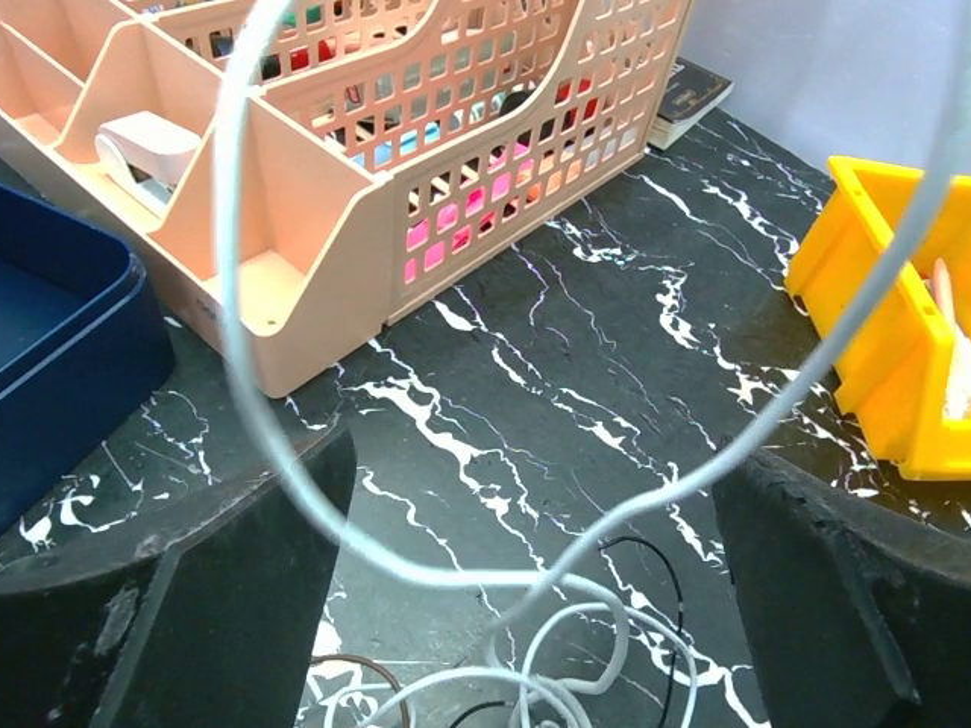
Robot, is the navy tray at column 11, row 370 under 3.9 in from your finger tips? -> no
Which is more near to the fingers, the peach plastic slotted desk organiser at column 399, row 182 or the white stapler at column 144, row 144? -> the peach plastic slotted desk organiser
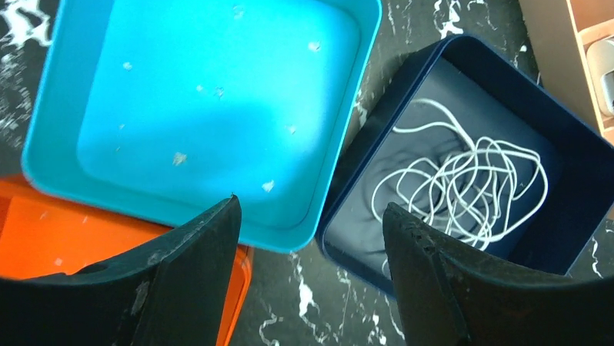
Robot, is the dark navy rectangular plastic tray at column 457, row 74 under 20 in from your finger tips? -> yes
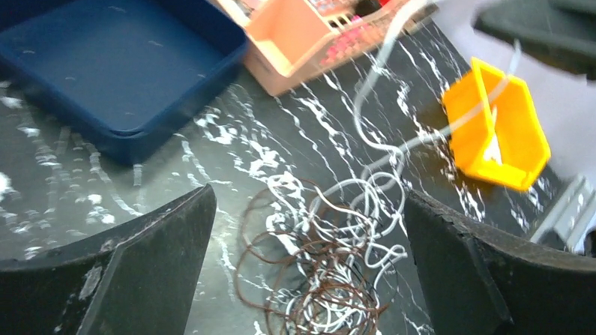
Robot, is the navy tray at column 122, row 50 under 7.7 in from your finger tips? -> no
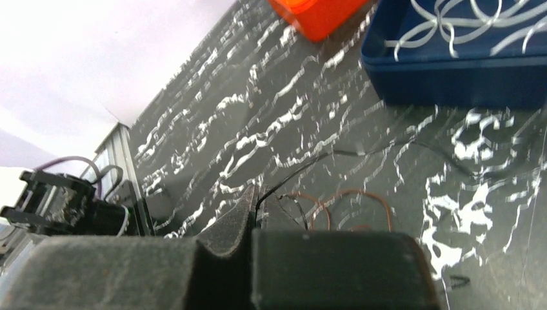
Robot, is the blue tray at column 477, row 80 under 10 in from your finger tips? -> yes
